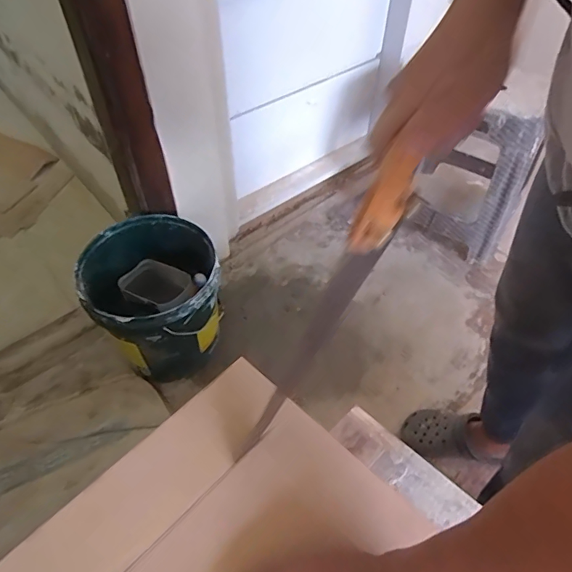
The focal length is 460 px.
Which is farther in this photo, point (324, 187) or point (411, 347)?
point (324, 187)

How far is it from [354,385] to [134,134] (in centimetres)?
78.8

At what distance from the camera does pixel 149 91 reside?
3.009 feet

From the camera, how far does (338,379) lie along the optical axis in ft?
3.92

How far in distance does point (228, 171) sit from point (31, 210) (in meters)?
0.81

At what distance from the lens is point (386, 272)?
140.1 centimetres

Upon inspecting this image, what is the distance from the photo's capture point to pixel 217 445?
0.45 m

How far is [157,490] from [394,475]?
226 millimetres

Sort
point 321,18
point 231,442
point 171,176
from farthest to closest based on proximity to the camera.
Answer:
point 321,18 > point 171,176 > point 231,442

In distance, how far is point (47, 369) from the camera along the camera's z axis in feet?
3.93

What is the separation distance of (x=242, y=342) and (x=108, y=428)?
0.39 m

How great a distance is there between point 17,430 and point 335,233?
1029mm

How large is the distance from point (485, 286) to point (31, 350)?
129.0 cm

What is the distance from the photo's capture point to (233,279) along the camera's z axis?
1.37 metres

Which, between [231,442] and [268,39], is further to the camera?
[268,39]

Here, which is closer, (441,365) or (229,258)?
(441,365)

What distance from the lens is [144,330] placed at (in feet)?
3.08

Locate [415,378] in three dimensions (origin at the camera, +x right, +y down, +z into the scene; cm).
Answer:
(33.2, 23.7, 117.6)

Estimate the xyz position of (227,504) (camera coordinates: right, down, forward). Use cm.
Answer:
(-5.3, 19.8, 41.5)

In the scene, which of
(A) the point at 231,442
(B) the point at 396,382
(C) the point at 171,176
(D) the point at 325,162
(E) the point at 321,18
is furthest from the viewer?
(D) the point at 325,162

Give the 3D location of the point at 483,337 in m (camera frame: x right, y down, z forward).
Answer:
(0.537, 0.141, 1.244)

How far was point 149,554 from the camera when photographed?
38.6 cm

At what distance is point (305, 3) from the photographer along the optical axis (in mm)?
1249
